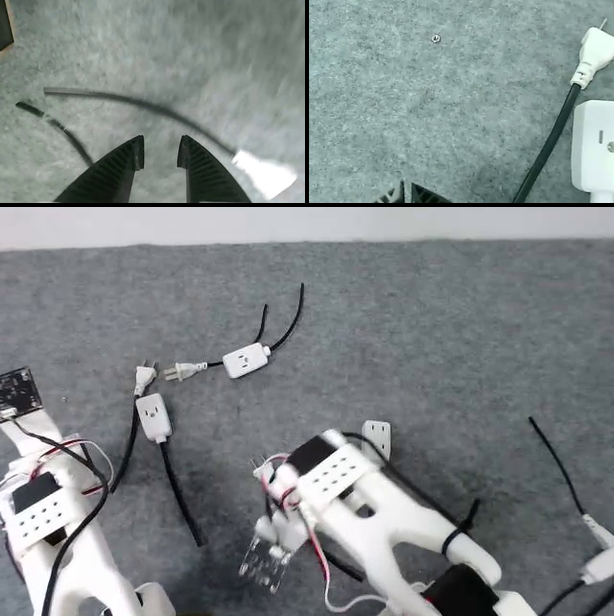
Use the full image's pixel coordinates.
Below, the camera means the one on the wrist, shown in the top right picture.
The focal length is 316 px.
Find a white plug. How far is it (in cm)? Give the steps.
Position in the image: (599, 47)
Edges: (582, 46), (609, 64)
Size in the image = √((609 - 582)² + (64 - 46)²) = 32 px
Actual size ≈ 1.9 cm
Depth = focal length · actual size / size in the image = 316 · 1.9 / 32 = 18.8 cm
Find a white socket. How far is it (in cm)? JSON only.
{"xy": [607, 145], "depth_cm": 16.6}
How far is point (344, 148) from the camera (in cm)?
19.4
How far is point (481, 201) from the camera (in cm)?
18.3
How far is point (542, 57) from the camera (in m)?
0.203
